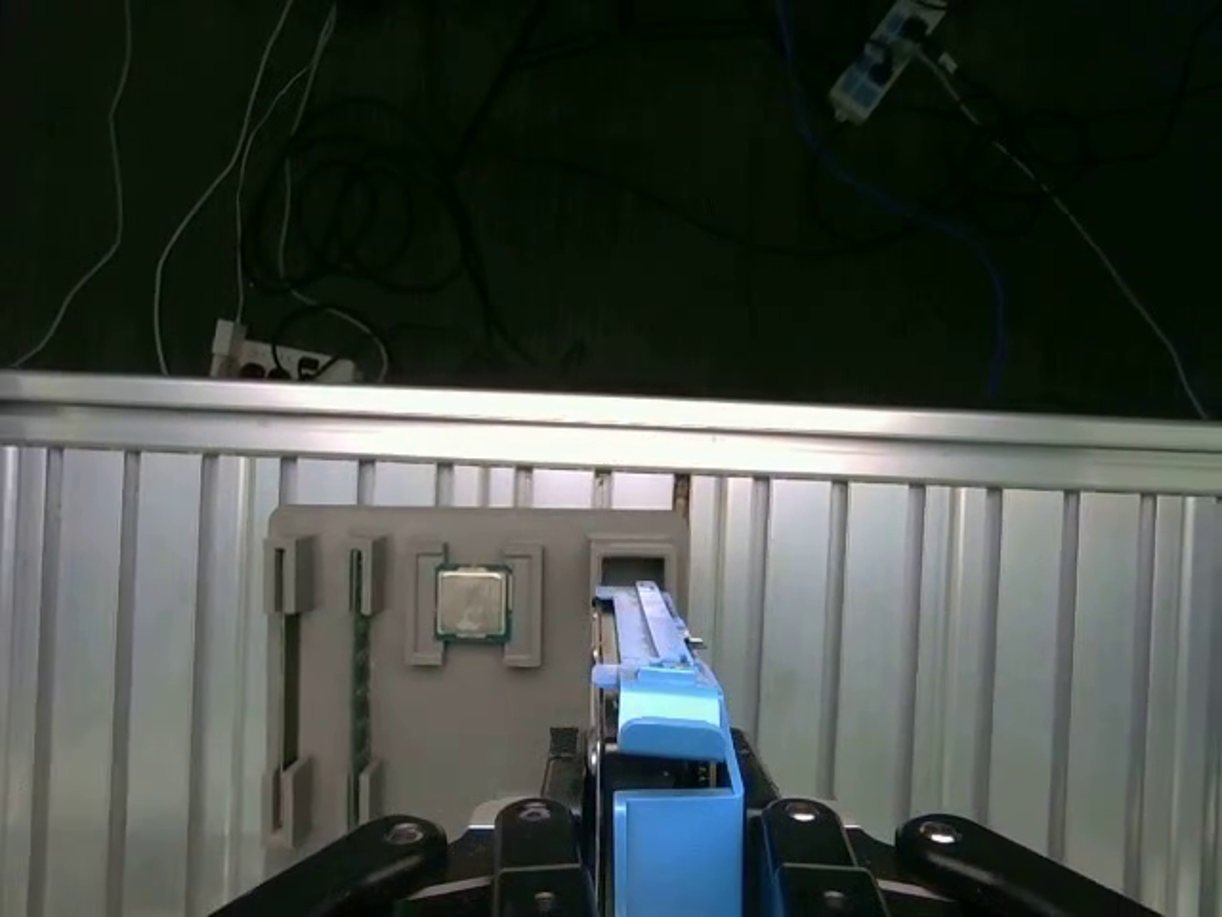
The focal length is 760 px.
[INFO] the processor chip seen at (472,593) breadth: 34 millimetres
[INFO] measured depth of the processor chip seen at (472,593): 360 millimetres
